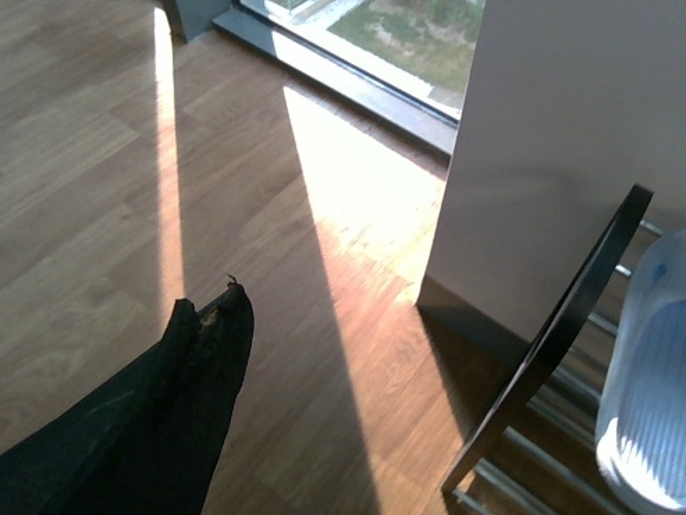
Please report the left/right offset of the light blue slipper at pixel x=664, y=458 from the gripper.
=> 14.5 cm to the right.
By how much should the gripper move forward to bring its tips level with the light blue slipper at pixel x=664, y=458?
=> About 14.0 cm.
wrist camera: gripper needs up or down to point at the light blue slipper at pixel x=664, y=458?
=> Down.
